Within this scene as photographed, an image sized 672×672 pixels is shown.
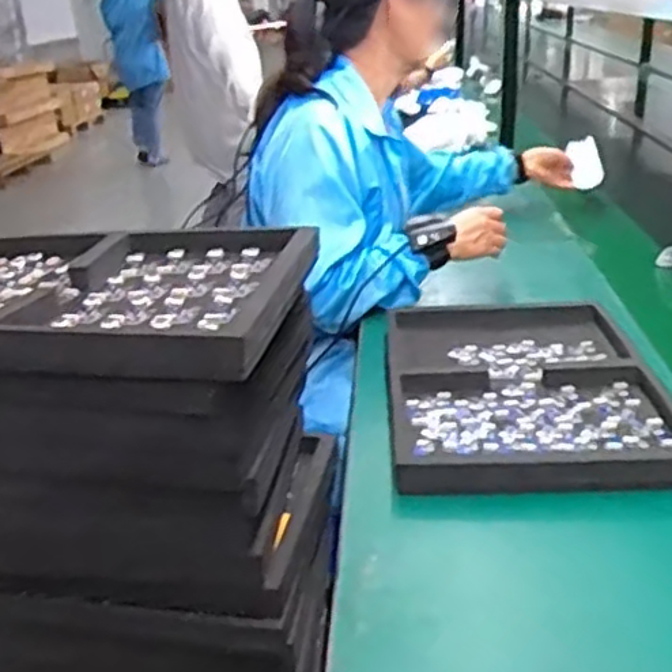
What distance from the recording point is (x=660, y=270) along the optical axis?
141.8 centimetres

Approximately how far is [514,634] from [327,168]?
759mm

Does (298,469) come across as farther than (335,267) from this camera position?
No

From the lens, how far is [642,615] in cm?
65.8

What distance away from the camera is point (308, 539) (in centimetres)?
83.0

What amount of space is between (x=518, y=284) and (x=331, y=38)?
47.9 cm

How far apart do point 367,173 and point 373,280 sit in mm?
170

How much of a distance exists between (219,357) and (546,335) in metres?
0.638

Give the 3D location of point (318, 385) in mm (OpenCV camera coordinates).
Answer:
(-27, 78, 1297)

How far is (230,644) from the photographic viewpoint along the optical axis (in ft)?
2.523

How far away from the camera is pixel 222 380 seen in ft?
1.985

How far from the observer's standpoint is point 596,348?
1.055m

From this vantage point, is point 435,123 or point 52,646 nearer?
point 52,646

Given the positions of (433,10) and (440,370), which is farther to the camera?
(433,10)

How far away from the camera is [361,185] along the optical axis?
4.122 feet

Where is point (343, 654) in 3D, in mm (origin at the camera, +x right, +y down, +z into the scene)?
(6, 241, 615)

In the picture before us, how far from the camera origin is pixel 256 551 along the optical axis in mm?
719

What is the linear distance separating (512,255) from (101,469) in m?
0.919

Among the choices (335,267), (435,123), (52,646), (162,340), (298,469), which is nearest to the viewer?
(162,340)

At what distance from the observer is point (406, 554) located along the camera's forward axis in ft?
2.432

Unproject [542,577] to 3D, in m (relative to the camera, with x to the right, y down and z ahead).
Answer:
(0.176, 0.207, 0.711)

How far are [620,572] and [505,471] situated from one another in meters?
0.159

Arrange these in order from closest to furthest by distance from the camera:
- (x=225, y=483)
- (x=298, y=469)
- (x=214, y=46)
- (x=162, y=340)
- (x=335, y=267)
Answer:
(x=162, y=340) → (x=225, y=483) → (x=298, y=469) → (x=335, y=267) → (x=214, y=46)
